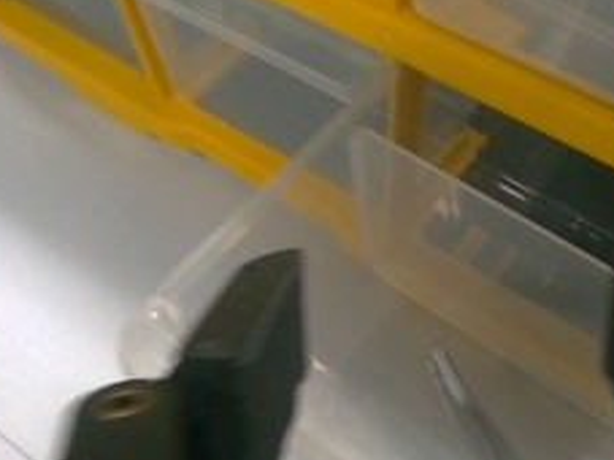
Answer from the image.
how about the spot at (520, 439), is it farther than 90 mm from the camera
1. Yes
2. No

1

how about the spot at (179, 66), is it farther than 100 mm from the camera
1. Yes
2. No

1

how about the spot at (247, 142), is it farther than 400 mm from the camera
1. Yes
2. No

2

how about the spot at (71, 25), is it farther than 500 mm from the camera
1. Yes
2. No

2

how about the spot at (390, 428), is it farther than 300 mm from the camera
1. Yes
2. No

2

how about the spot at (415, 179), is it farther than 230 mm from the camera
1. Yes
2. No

2

